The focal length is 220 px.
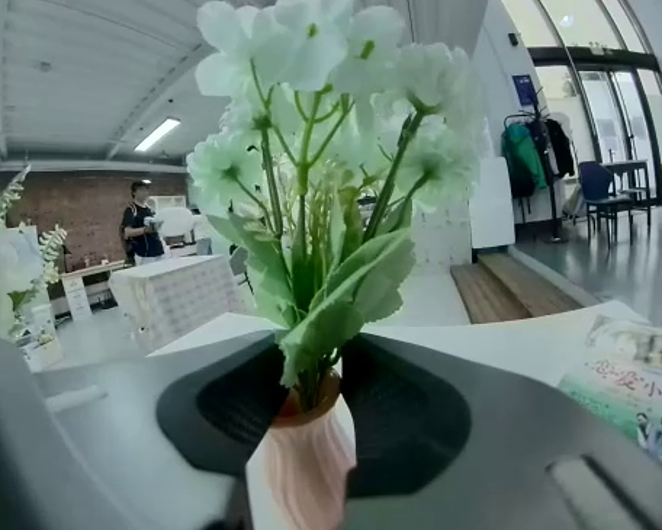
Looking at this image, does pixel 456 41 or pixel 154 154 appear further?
pixel 154 154

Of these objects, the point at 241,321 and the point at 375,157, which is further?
the point at 241,321

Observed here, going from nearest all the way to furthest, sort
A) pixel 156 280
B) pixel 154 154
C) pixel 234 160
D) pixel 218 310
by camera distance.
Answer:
pixel 234 160 < pixel 156 280 < pixel 218 310 < pixel 154 154

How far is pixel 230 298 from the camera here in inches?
59.13

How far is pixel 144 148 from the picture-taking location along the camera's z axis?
8.315ft

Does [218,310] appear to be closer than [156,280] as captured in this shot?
No

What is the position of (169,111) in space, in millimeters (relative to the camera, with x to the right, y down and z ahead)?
(-2302, -2093, 2152)

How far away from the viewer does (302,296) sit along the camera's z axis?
103 millimetres

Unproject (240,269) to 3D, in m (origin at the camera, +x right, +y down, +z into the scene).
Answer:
(-0.834, 0.056, 1.940)

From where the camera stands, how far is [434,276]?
251.7 cm

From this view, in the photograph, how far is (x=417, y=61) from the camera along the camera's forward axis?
0.069 metres

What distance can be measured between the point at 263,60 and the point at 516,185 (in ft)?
10.547

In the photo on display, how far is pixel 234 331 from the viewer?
0.420 meters

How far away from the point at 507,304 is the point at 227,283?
203.7cm

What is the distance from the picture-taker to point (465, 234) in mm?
2389

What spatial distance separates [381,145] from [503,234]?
2.868 metres

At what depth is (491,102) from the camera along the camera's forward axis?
6.635ft

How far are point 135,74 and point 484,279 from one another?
14.087 ft

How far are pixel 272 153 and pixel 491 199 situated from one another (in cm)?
281.6

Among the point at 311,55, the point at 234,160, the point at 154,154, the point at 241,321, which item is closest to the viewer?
the point at 311,55

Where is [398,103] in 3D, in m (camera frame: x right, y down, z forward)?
(0.032, -0.071, 0.080)

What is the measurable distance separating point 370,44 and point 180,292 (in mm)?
1445

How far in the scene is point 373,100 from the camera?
0.079m
